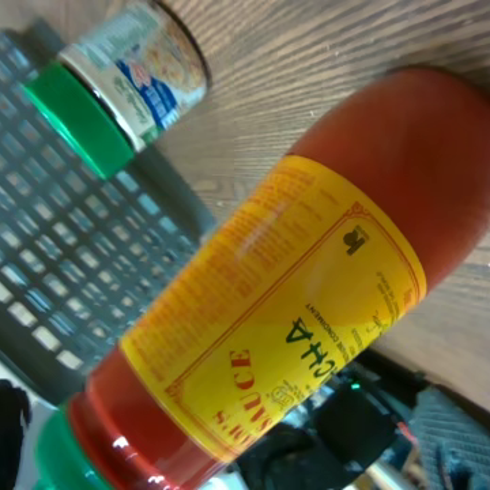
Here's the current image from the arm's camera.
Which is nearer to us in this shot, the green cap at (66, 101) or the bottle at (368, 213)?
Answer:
the bottle
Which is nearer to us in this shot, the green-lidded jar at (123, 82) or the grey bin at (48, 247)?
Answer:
the green-lidded jar
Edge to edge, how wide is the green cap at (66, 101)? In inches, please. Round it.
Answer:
about 1 in
